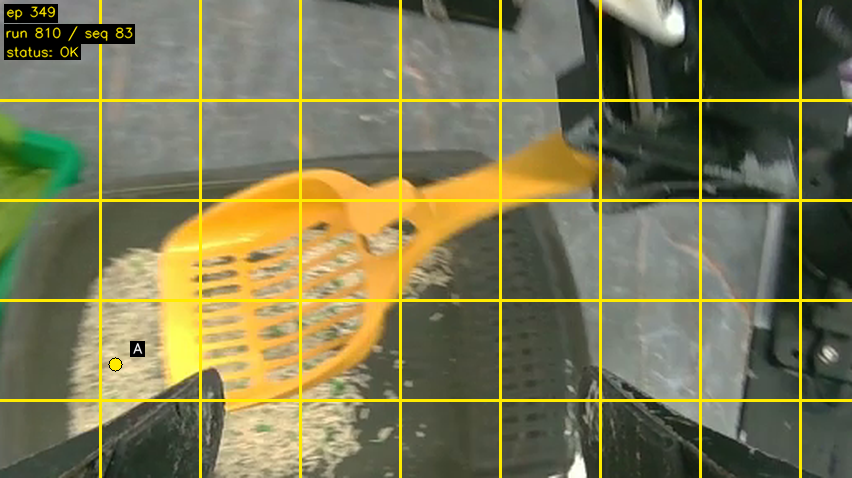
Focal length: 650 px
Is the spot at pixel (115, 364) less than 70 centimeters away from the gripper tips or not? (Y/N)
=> Y
